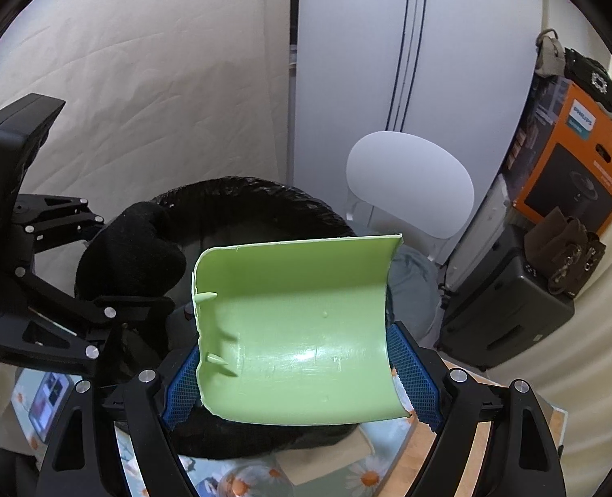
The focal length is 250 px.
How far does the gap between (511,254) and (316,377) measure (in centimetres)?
86.3

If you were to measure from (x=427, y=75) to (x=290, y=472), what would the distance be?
3.761ft

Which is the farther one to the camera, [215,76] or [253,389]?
[215,76]

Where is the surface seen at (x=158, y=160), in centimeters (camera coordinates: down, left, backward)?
(-19.7, 31.9, -45.2)

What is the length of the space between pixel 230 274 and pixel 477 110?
3.506 ft

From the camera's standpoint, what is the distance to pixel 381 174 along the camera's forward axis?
2.316 ft

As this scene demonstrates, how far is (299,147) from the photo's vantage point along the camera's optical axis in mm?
1244

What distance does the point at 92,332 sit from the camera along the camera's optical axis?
0.281 feet

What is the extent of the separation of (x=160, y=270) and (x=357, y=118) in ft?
3.586

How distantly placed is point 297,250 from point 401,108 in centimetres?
104.0

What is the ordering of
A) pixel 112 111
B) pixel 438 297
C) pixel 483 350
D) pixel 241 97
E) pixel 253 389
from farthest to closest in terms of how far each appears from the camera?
pixel 483 350 → pixel 438 297 → pixel 241 97 → pixel 112 111 → pixel 253 389

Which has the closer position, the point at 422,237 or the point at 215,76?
the point at 215,76

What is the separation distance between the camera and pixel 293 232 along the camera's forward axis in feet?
0.846

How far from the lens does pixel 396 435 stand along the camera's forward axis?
232mm

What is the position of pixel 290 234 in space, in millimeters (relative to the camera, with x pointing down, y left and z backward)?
(-15, 16, -263)

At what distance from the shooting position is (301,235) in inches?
9.88

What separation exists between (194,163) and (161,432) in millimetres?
621

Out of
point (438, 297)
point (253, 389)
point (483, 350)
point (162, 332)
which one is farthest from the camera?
point (483, 350)

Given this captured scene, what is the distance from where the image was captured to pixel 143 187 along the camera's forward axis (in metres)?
0.445

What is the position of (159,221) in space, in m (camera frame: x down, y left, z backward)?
(-0.018, 0.095, -0.142)

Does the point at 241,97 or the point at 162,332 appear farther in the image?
the point at 241,97

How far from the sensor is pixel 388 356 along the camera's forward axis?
0.341 ft

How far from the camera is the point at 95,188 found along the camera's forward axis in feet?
1.098
